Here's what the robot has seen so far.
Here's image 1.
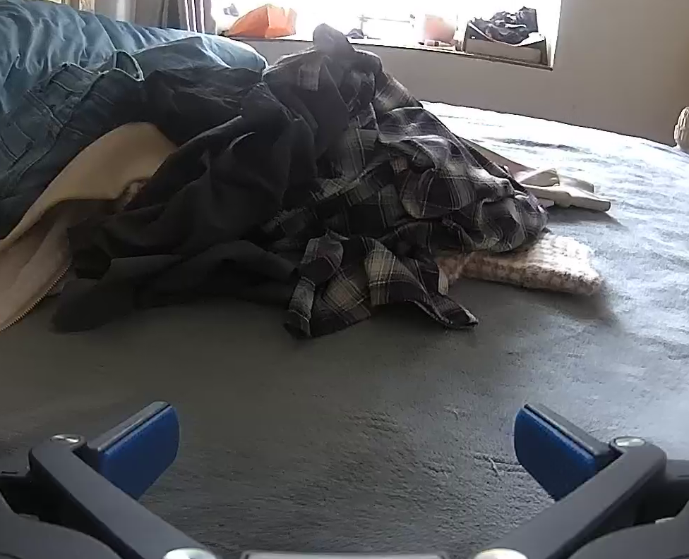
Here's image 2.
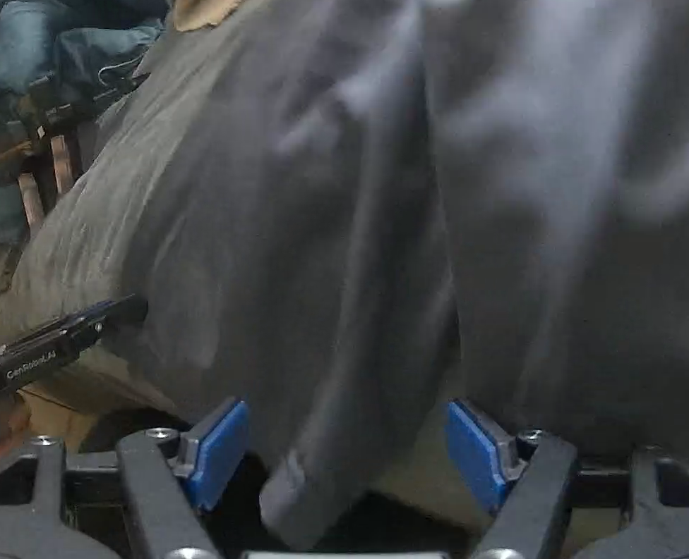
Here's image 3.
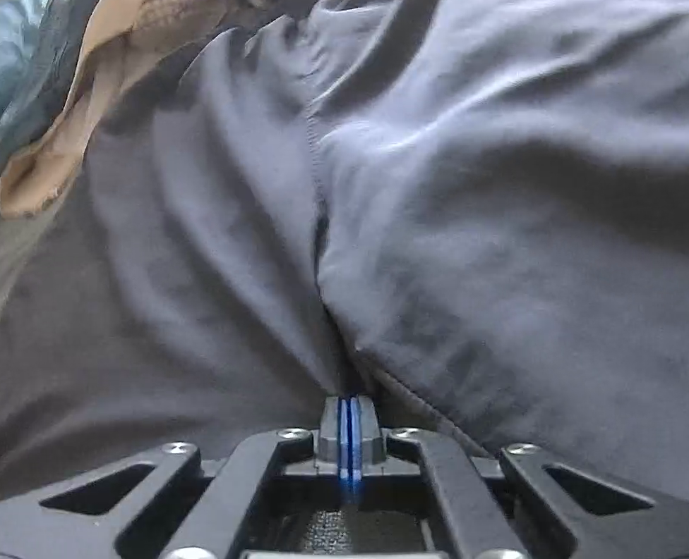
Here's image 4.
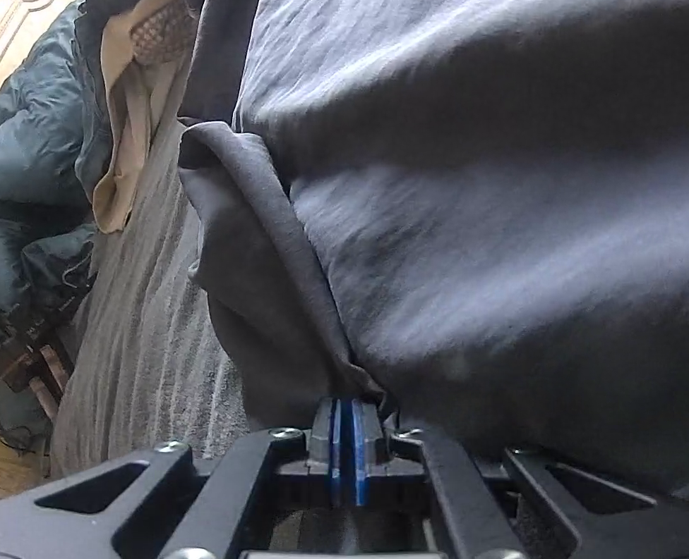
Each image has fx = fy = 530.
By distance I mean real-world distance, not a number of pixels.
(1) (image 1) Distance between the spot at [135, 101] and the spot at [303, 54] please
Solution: 16.5 cm
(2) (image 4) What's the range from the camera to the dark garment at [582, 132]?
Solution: 9.0 cm
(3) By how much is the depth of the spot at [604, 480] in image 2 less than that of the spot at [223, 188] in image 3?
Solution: 17.5 cm
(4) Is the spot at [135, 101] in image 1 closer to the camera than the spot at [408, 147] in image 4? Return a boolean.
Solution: false
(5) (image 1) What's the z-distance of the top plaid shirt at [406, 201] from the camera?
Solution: 44.7 cm
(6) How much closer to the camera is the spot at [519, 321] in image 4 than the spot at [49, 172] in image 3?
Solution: 44.4 cm
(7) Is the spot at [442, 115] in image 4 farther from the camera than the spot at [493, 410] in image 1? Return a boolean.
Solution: false
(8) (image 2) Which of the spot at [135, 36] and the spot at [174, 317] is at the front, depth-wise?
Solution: the spot at [174, 317]
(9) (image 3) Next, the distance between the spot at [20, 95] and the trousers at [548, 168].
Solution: 78.5 cm
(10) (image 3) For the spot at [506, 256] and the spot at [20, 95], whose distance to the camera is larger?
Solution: the spot at [20, 95]
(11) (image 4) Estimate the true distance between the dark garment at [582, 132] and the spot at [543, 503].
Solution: 6.7 cm
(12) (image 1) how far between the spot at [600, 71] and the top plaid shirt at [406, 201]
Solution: 187.0 cm
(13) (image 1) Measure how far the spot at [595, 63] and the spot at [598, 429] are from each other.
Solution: 200.6 cm
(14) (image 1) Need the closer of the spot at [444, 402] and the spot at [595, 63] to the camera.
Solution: the spot at [444, 402]
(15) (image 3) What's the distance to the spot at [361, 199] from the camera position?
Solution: 17.9 cm
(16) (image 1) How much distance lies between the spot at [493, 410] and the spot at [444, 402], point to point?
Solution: 3.1 cm
